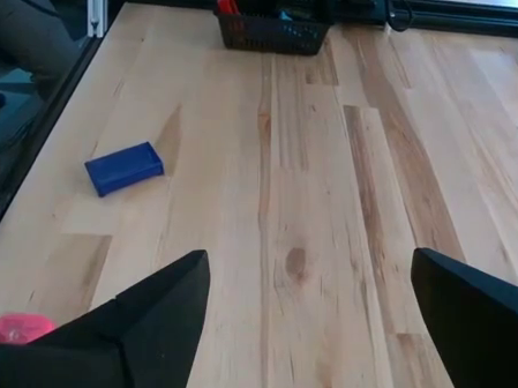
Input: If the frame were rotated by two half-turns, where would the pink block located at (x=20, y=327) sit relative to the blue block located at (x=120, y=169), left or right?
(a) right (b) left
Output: (b) left
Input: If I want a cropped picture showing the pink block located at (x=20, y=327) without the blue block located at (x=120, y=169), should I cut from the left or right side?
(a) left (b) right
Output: (b) right
